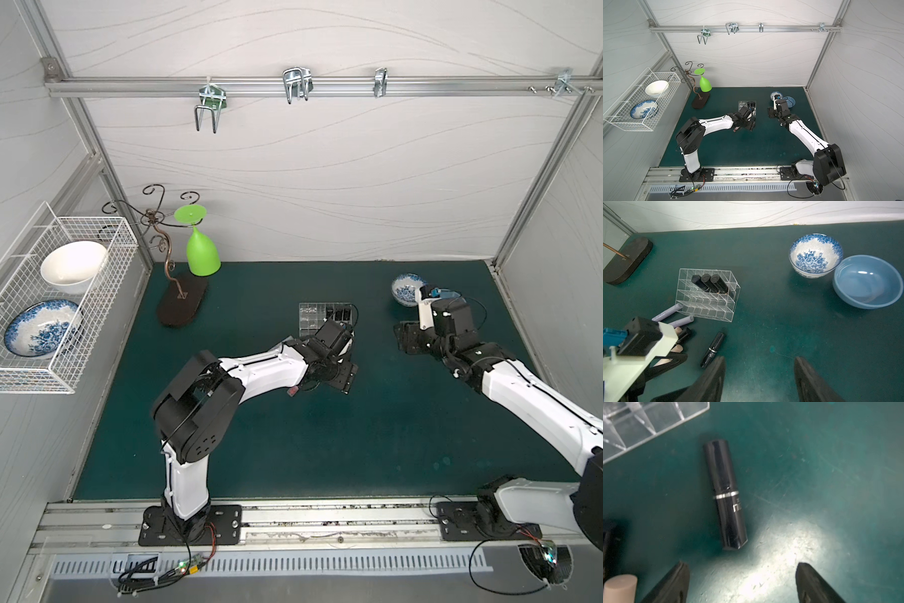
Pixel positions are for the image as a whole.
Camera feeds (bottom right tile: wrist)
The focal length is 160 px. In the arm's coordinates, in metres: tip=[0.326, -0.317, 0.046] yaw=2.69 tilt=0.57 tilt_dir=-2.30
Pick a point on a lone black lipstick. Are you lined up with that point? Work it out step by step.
Lone black lipstick: pixel (724, 495)
Spot straight below the gripper: (735, 551)
Offset right in the image ~ -0.010 m
Offset up in the image ~ 0.043 m
Image right, in the arm's axes = (cos(yaw), sin(yaw)) = (cos(2.69), sin(2.69)) = (-0.900, 0.436)
Image up, in the arm's axes = (-sin(yaw), cos(yaw)) = (-0.436, -0.900)
Move = offset right * image right + offset up * image up = -0.010 * (-0.900, 0.436) + 0.043 * (-0.436, -0.900) = (-0.010, -0.043) m
Target = tip + move = (0.326, -0.317) + (-0.010, -0.043) = (0.316, -0.360) m
Length of the move = sqrt((-0.010)**2 + (-0.043)**2) = 0.044 m
Lined up (within 0.02 m)? 0.044 >= 0.02, so no
